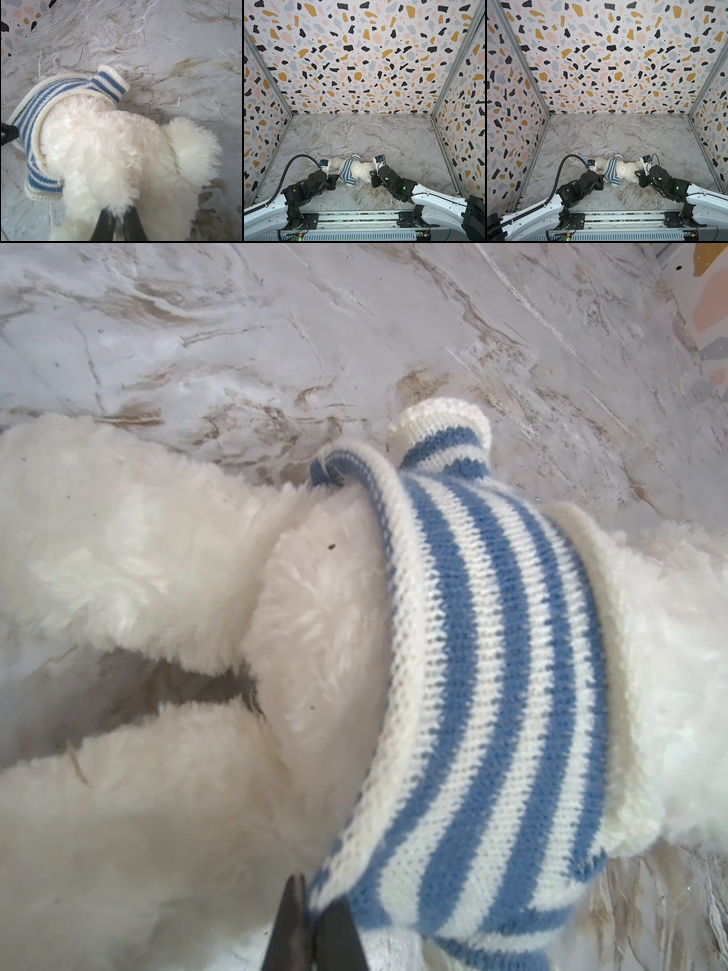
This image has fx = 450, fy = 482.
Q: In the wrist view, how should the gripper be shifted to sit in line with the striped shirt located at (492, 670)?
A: 4.1 cm right; 3.8 cm up
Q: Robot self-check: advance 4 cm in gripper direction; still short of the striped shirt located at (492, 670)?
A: no
